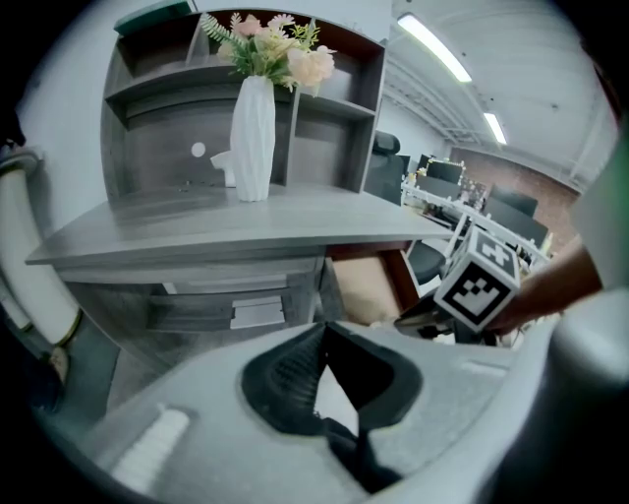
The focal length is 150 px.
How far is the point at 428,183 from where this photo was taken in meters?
1.83

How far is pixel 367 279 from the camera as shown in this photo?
0.31 meters

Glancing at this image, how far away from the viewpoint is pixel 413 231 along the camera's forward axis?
0.20 m

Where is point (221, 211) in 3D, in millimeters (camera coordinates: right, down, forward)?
(-132, -53, 178)

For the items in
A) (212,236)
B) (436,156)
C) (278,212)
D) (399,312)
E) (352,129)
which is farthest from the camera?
(436,156)

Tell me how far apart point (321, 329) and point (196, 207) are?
0.798ft

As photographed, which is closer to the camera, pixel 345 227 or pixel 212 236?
pixel 212 236

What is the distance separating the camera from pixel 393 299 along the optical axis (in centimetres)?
30.3

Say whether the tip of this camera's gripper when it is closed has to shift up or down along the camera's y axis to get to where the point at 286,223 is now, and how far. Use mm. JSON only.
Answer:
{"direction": "up", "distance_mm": 83}

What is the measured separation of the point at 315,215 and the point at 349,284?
6.30 inches

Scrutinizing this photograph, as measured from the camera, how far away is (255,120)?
16.7cm

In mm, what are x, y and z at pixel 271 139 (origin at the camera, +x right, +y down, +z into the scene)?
(-76, -179, 202)

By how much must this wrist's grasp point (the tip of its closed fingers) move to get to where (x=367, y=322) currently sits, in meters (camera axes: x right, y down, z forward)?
(0.085, 0.085, 0.150)

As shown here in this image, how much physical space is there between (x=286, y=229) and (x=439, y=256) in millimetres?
965

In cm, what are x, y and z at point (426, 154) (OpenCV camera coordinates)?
(276.7, -247.3, 293.3)

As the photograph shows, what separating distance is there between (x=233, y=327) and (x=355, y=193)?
0.63m

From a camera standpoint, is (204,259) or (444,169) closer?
(204,259)

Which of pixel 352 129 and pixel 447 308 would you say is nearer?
pixel 447 308

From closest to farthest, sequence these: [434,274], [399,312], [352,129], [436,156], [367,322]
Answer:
[367,322], [399,312], [352,129], [434,274], [436,156]

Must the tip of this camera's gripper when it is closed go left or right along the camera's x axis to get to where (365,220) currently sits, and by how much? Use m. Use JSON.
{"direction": "right", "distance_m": 0.063}

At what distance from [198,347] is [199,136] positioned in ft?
2.86

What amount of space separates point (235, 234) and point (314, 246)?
10.7 centimetres

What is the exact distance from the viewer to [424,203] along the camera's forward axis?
2236mm

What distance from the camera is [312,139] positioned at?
448 mm

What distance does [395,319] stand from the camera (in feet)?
0.79

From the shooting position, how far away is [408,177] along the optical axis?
7.407ft

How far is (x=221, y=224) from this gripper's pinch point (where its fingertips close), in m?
0.14
